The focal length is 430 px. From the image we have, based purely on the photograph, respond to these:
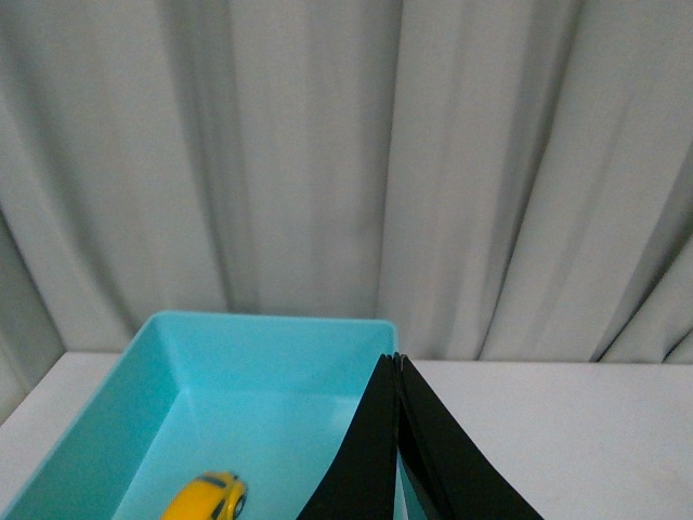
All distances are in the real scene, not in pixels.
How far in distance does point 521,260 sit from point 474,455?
1.243 feet

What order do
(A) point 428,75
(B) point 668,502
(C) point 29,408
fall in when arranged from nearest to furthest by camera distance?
(A) point 428,75 → (B) point 668,502 → (C) point 29,408

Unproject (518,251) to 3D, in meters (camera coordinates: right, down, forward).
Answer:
(0.165, -0.014, 0.413)

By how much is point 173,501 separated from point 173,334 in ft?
0.513

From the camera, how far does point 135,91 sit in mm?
341

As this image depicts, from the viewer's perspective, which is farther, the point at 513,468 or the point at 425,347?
the point at 425,347

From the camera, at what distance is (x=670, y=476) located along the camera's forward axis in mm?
395

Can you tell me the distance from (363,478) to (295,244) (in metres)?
0.359

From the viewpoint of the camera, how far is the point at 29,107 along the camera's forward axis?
1.175 ft

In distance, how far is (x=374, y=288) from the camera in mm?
450

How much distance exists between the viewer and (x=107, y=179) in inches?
15.53

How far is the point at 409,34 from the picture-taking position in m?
0.311

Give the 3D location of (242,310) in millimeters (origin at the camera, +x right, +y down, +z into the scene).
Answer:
(-113, 48, 471)

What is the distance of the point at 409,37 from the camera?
31.2cm

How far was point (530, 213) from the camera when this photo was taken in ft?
1.285

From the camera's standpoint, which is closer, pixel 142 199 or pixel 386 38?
pixel 386 38

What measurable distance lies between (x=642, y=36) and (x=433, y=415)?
1.158 ft
